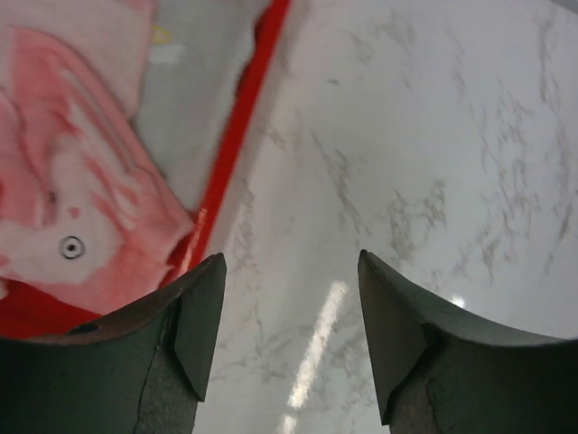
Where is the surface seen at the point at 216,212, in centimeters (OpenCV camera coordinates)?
(-5.9, -0.5, 26.8)

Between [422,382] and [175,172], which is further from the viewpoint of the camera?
[175,172]

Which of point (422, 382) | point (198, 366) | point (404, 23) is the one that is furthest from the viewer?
point (404, 23)

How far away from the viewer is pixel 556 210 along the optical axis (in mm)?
384

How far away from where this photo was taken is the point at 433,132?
1.193 feet

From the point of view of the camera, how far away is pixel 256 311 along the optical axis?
1.156 ft

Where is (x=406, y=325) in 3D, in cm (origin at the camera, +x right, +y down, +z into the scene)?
(2.8, 2.6, 8.8)

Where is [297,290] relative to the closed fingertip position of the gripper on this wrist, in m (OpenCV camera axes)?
(0.005, 0.054, 0.207)

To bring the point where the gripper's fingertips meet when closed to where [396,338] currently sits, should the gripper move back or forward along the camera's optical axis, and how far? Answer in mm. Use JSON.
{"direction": "back", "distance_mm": 53}

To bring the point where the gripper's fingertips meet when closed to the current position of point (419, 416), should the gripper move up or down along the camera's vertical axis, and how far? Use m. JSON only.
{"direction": "down", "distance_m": 0.026}

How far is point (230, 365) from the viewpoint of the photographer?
0.35m

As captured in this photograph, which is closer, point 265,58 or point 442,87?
point 265,58

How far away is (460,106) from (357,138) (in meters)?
0.12

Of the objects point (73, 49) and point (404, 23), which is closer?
point (73, 49)

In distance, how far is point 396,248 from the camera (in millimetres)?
365

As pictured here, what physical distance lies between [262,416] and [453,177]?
316 millimetres

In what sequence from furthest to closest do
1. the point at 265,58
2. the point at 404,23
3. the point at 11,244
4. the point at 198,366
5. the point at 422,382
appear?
the point at 404,23
the point at 11,244
the point at 265,58
the point at 198,366
the point at 422,382

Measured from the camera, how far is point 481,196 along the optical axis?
0.37 meters

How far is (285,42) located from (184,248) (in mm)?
218

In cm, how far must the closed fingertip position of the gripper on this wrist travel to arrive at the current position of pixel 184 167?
20.3

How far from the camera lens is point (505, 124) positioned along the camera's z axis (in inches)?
14.65

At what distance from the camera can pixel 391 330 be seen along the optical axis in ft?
0.33

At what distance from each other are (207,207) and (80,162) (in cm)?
12.1

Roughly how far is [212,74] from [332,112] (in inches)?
4.69

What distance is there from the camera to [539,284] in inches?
15.21

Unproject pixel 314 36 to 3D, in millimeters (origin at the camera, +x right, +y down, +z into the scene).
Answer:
(20, -178, 345)
